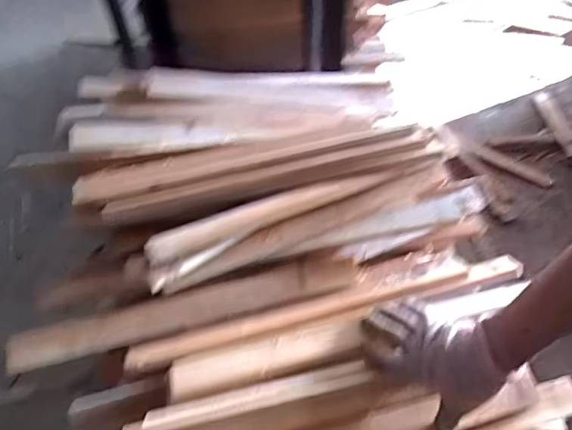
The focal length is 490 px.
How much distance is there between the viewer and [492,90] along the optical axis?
7.335 ft

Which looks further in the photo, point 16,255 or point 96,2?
point 96,2

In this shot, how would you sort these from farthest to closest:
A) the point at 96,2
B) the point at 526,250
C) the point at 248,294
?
the point at 96,2, the point at 526,250, the point at 248,294

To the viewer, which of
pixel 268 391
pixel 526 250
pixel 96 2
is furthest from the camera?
pixel 96 2

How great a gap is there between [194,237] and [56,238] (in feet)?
4.28

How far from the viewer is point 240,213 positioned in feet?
2.27

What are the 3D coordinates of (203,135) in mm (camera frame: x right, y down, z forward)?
(-138, -131, 814)

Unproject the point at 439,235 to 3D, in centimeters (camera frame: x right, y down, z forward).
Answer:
(24.3, 3.2, 77.7)

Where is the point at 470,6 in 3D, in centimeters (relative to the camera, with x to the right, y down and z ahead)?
(96.7, -109.4, 257.2)

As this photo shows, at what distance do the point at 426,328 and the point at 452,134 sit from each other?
1474mm

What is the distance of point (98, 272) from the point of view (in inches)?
28.01

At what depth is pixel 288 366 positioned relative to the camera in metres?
0.62

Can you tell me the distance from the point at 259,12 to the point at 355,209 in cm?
54.0

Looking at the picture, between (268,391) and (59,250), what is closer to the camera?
(268,391)

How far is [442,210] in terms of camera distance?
0.76 metres

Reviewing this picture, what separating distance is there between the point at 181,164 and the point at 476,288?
47.6 centimetres

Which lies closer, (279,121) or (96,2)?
(279,121)

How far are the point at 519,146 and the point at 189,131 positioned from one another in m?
1.53

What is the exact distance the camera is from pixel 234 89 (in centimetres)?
87.7

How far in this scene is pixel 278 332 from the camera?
664 mm

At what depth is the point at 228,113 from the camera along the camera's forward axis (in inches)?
33.57

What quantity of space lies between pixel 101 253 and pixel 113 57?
1.80 meters

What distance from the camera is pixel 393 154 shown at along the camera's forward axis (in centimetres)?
74.1
